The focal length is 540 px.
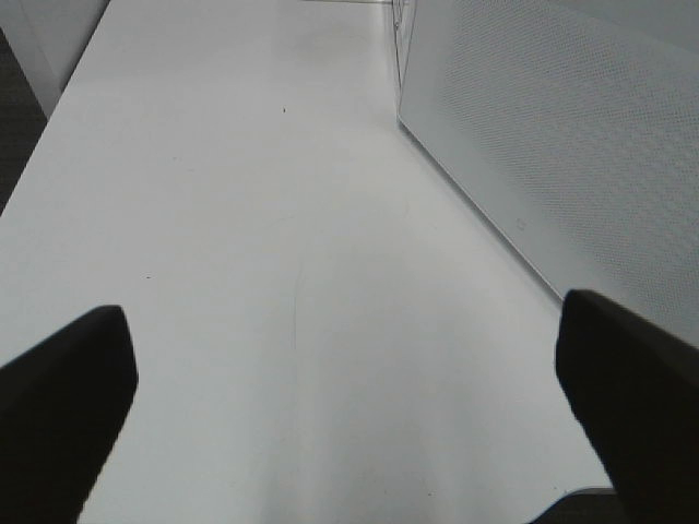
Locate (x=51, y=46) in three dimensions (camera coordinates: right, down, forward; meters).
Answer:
(-0.303, -0.197, 0.558)

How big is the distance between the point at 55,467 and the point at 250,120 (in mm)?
492

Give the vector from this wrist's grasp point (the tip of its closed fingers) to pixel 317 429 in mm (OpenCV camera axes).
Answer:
(-20, 94, 235)

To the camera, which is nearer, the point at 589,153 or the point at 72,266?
the point at 589,153

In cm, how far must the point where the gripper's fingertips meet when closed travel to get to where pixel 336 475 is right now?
24.6

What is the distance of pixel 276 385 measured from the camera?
1.227 ft

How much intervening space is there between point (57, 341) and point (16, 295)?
0.370 metres

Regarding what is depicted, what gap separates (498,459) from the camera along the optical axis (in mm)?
349

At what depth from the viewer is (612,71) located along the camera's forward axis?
308mm

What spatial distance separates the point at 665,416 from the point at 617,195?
27.7 centimetres

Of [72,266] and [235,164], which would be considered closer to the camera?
[72,266]

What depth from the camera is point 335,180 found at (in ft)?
1.655

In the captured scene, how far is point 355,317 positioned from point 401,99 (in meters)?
0.233

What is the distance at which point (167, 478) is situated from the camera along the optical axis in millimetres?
333

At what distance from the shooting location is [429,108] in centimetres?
48.7

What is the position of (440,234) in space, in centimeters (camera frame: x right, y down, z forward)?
(8.1, -0.3, 46.8)

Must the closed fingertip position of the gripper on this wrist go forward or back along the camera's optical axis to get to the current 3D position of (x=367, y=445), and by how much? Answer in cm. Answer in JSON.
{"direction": "forward", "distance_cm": 23.0}

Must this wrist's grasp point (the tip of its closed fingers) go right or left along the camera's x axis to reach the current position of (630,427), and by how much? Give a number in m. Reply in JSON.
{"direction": "right", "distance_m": 0.051}

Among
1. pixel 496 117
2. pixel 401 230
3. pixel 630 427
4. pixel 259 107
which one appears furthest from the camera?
pixel 259 107

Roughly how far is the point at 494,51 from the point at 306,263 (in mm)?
214

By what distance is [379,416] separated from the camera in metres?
0.363

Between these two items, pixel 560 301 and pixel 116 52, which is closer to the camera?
pixel 560 301

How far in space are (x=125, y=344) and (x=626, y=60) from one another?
0.966 feet

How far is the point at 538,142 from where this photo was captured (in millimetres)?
379

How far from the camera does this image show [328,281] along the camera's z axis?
432mm

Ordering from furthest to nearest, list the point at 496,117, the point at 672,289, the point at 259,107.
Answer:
the point at 259,107
the point at 496,117
the point at 672,289

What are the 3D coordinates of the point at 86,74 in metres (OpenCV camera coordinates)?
(-0.283, -0.177, 0.590)
